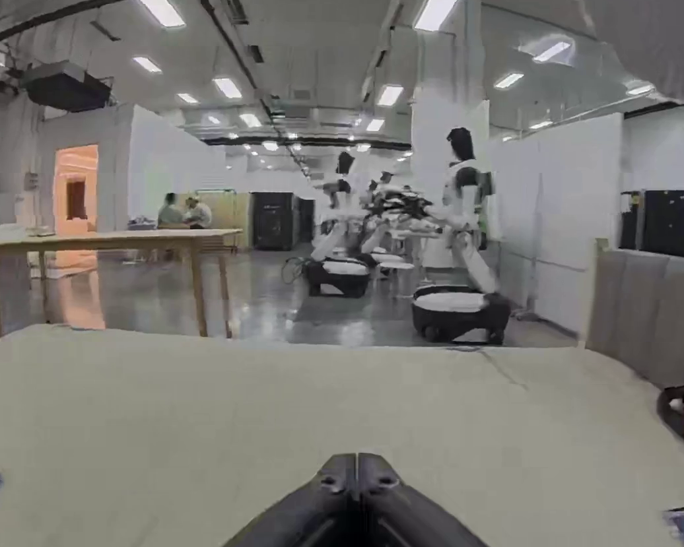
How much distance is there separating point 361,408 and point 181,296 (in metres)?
3.801

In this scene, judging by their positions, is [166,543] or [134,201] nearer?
[166,543]

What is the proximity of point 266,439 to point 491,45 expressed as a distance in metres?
7.820

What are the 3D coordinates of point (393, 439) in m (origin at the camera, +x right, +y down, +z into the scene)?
(0.085, 0.279, 0.583)

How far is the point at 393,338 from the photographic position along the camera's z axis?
103.27 inches

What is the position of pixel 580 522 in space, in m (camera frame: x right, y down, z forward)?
(0.309, 0.320, 0.347)

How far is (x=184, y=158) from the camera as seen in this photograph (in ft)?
25.826

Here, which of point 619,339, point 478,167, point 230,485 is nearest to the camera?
point 230,485

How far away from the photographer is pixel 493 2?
5.199m

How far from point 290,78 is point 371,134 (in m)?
2.374

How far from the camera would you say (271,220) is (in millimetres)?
7745

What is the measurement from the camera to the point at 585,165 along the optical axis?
8.018ft

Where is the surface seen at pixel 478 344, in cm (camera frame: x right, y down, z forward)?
(94.5, 48.1, 243.8)

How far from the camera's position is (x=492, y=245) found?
157.49 inches

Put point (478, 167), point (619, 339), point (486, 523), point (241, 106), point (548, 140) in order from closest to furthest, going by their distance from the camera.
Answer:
point (486, 523), point (619, 339), point (478, 167), point (548, 140), point (241, 106)

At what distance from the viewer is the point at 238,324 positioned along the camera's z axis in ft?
9.542

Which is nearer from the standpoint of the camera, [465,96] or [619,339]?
[619,339]

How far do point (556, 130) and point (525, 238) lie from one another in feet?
3.542

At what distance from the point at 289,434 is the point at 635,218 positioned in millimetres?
4696

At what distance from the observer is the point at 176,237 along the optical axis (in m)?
1.771

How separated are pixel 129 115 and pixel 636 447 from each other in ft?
25.672

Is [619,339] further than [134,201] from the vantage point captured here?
No

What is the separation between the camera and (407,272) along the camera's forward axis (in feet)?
11.282
